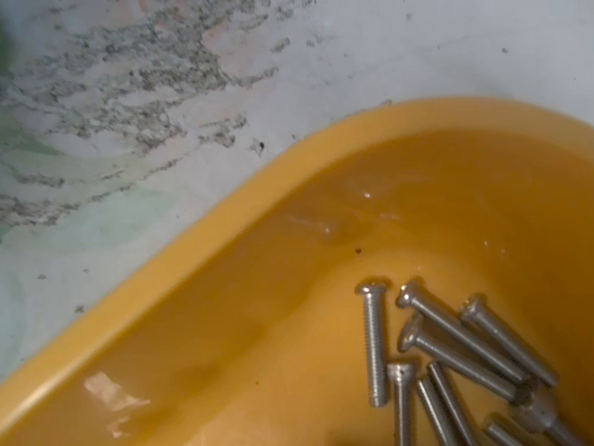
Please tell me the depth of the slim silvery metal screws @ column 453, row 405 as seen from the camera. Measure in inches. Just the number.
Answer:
4.2
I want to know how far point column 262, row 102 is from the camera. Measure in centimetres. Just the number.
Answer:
14.1
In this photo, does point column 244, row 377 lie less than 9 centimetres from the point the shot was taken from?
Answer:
Nope.
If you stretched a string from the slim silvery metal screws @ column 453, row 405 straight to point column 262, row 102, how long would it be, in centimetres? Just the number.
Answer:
10.9
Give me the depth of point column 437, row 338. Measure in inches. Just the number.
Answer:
4.3
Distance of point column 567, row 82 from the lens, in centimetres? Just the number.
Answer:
13.6
